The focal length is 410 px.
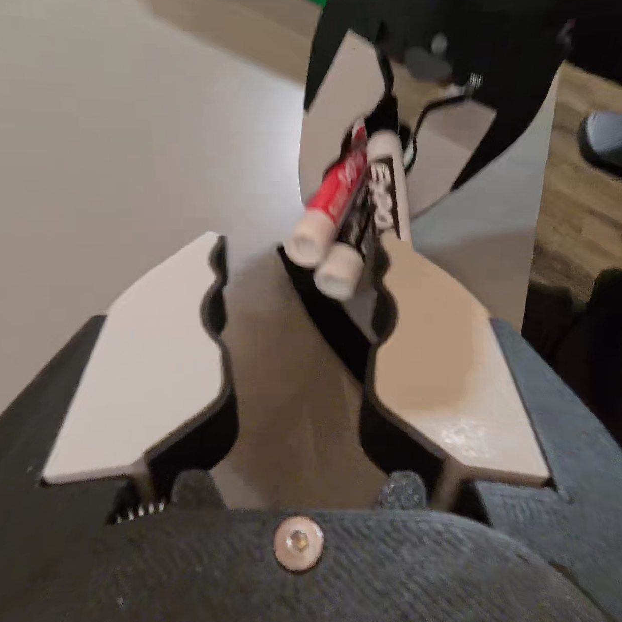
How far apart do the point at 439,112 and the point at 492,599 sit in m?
0.17

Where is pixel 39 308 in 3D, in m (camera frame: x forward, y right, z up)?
(0.186, -0.126, 0.003)

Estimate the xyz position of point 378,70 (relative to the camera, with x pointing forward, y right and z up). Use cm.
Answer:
(16.4, 2.9, 10.4)

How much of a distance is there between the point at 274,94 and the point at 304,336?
199 mm

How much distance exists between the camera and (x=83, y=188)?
0.22 meters

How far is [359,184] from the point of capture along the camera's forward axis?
201 mm

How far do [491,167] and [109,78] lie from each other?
0.981 ft

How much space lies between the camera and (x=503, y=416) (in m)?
0.07

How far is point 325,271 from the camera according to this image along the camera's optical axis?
0.566ft

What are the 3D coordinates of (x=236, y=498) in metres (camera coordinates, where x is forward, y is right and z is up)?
(0.179, -0.031, -0.076)

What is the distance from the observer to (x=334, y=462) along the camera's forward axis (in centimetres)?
19.6

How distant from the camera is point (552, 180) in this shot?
5.281 ft

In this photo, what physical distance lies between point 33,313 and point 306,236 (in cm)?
13.1

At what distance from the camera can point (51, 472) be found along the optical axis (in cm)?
6.4

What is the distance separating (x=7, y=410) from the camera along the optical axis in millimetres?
72

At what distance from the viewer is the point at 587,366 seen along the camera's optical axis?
0.28 m
